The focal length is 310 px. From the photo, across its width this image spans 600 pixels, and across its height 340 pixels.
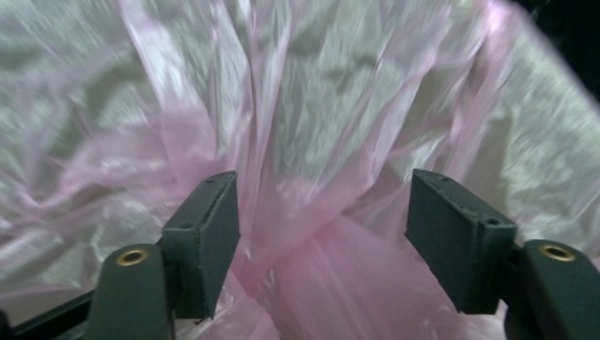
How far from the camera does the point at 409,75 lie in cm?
11.8

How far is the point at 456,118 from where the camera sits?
127 millimetres

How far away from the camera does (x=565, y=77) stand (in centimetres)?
11.4

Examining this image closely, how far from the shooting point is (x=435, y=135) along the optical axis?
12.7 centimetres

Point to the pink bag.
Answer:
(312, 142)

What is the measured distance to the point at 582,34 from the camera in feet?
4.539

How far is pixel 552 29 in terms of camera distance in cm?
155.9

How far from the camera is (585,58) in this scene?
131.0 cm

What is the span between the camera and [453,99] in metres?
0.126
